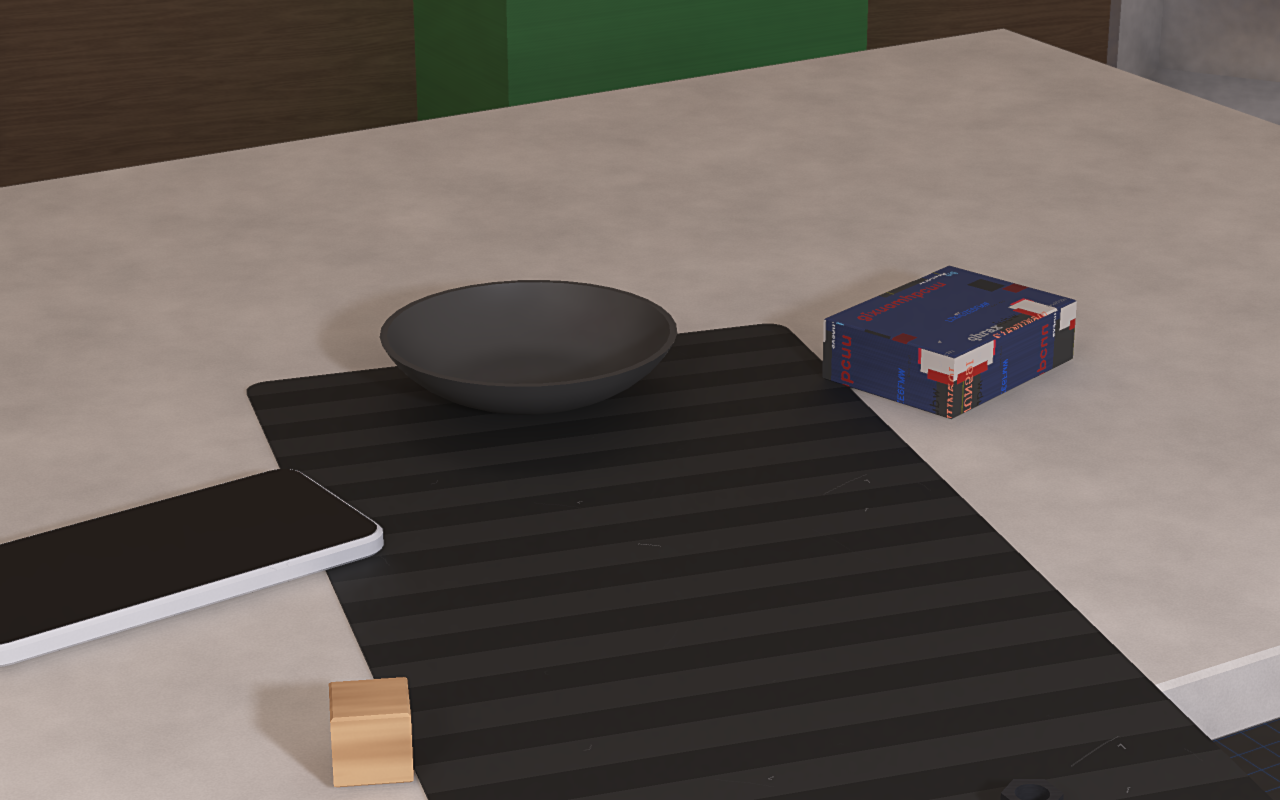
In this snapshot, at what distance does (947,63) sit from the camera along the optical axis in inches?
61.02

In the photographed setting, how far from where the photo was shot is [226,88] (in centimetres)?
356.2

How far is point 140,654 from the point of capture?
855mm

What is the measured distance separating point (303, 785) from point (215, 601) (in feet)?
0.414

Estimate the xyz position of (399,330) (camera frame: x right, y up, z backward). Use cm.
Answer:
(-10.1, 2.9, -107.2)

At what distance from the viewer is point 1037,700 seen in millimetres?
822

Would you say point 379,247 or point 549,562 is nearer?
point 549,562

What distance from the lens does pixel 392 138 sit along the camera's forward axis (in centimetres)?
140.8

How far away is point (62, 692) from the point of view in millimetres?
832

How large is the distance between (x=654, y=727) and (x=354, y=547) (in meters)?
0.159

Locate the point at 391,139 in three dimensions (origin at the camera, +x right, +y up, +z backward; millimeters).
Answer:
(-137, 144, -1406)

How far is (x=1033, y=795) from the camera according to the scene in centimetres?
76.0

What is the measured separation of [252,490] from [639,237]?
349 millimetres

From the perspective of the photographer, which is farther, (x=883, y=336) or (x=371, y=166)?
(x=371, y=166)

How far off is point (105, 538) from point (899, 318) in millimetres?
345

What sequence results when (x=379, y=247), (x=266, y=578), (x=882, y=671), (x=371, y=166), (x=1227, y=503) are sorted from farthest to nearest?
(x=371, y=166) → (x=379, y=247) → (x=1227, y=503) → (x=266, y=578) → (x=882, y=671)

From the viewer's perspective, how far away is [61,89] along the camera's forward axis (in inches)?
137.36
